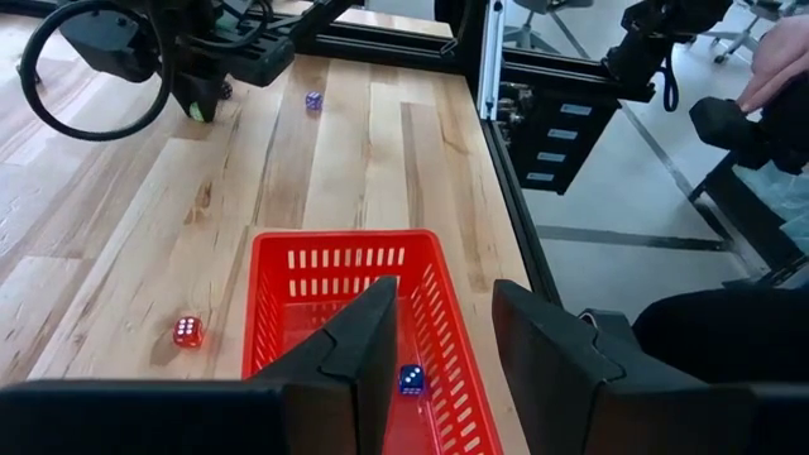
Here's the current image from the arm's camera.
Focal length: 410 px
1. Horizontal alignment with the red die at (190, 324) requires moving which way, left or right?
left
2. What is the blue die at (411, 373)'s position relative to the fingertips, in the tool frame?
left: 8 millimeters, down: 109 millimeters, forward: 104 millimeters
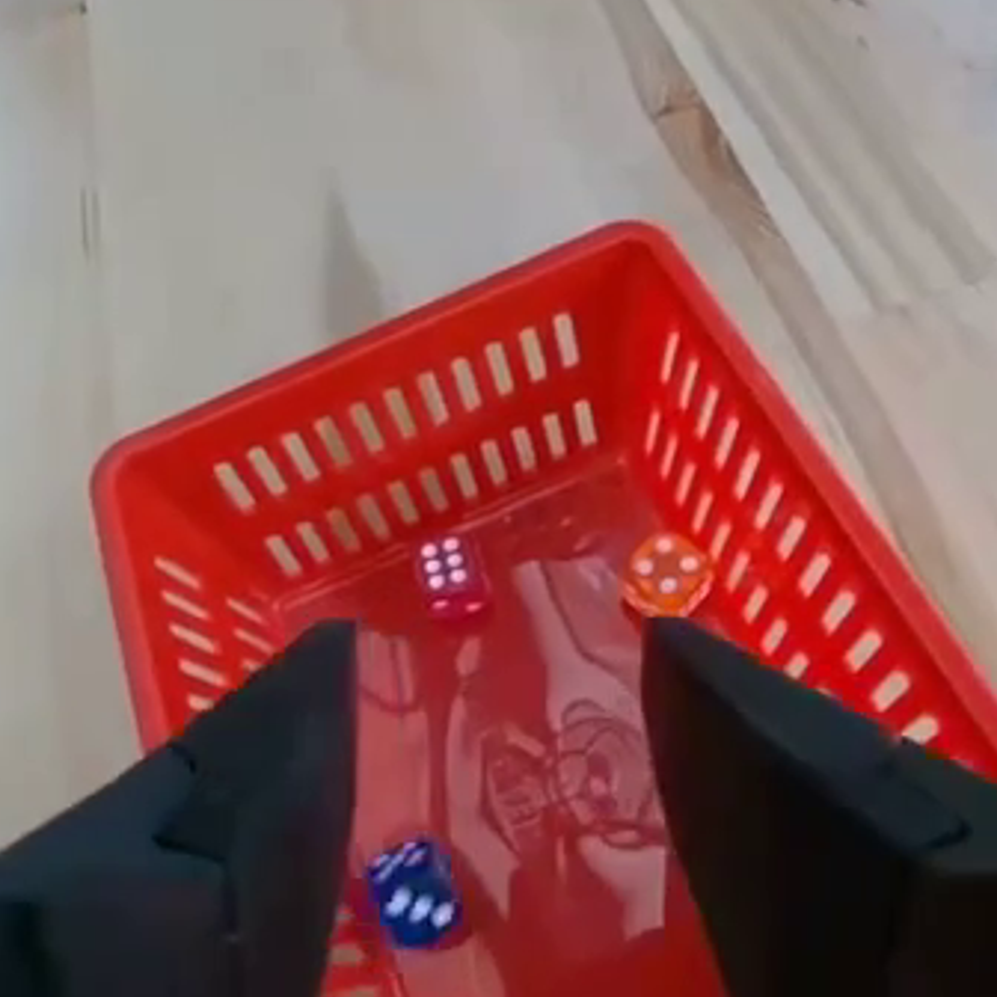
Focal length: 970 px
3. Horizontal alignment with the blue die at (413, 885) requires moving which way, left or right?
left
